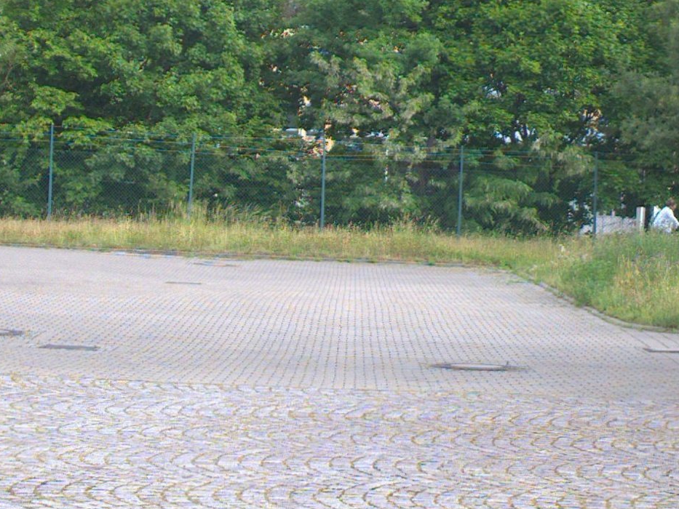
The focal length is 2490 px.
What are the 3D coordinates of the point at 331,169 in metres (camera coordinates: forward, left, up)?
(67.44, 0.22, 2.28)

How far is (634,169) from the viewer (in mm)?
66784

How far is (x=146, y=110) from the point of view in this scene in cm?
6830

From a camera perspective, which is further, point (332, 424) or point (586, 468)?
point (332, 424)

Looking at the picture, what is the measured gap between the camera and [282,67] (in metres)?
68.6

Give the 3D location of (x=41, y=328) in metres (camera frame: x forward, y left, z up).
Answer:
(24.85, 2.97, -0.73)

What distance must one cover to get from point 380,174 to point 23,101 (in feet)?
33.3

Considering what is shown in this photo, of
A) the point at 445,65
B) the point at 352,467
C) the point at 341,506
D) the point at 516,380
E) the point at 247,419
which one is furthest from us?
the point at 445,65

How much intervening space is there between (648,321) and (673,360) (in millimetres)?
5179

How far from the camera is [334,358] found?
22.1 meters

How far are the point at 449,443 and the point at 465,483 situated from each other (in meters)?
1.78

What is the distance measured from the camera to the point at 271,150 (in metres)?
68.2

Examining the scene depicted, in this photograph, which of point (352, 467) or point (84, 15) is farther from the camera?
point (84, 15)

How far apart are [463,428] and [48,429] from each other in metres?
2.59

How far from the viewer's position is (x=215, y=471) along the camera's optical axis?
12.6 metres

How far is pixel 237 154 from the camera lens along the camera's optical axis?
6779cm

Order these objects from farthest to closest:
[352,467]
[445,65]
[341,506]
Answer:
1. [445,65]
2. [352,467]
3. [341,506]

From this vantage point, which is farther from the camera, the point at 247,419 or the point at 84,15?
the point at 84,15

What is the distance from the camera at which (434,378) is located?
782 inches

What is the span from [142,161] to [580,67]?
11.9 meters

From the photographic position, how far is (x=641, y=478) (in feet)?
42.5

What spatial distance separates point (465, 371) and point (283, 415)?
5.03 metres

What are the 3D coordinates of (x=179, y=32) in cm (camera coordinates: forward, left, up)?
(6673, 429, 592)
